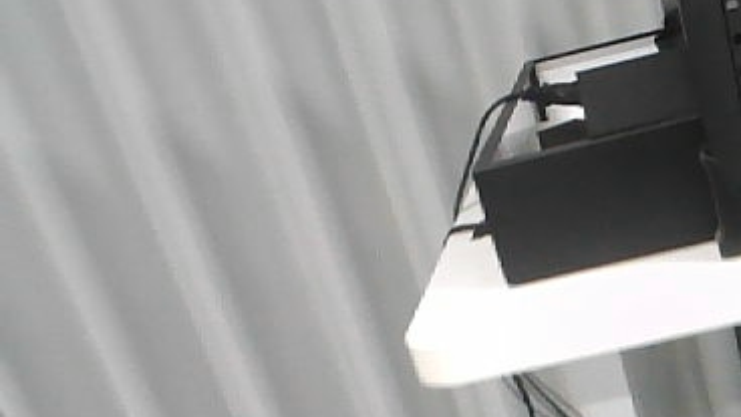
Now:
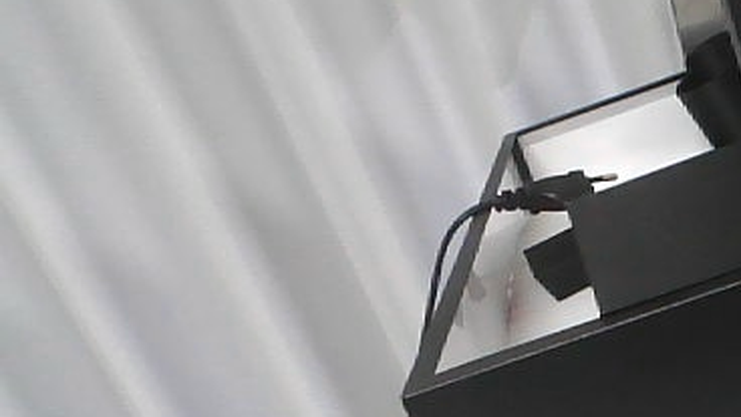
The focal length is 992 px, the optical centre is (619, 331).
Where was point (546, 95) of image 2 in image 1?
[556, 43]
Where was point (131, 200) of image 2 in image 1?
[208, 94]
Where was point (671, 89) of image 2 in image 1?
[650, 40]
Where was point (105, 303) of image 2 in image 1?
[178, 175]
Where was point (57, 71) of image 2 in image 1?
out of view
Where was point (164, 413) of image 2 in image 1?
[214, 274]
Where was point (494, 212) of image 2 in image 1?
[519, 101]
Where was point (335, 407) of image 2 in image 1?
[356, 284]
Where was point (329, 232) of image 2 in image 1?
[365, 139]
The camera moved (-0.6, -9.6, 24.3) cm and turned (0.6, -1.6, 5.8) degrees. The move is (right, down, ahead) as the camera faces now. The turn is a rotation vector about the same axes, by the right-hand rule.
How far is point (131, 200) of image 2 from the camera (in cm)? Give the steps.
In image 1: (208, 94)
Lens distortion: small
Corrected for the turn = (208, 94) rotated by (-0.6, 1.6, -5.8) degrees = (220, 148)
Parallax in x = 220 - 131 = 89 px
Pixels from centre = 220 - 619 = -399 px
Depth = (focal length * move right - pixels from centre * move ahead) / parallax = (992 * (-0.6) - (-399) * 24.3) / 89 = (-595.2 - (-9695.7)) / 89 = 9100.5 / 89 = 102.3 cm
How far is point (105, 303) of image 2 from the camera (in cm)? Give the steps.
In image 1: (178, 175)
Lens distortion: small
Corrected for the turn = (178, 175) rotated by (-0.6, 1.6, -5.8) degrees = (199, 231)
Parallax in x = 199 - 105 = 94 px
Pixels from centre = 199 - 619 = -420 px
Depth = (focal length * move right - pixels from centre * move ahead) / parallax = (992 * (-0.6) - (-420) * 24.3) / 94 = (-595.2 - (-10206)) / 94 = 9610.8 / 94 = 102.2 cm
